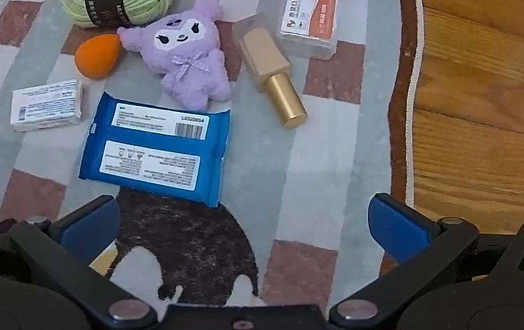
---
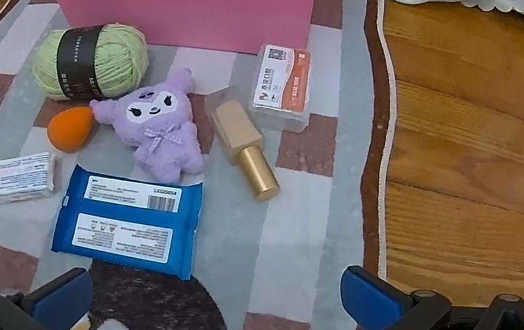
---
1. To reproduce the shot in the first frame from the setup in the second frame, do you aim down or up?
Down.
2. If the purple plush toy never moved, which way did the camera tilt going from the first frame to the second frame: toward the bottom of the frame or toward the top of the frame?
Toward the top of the frame.
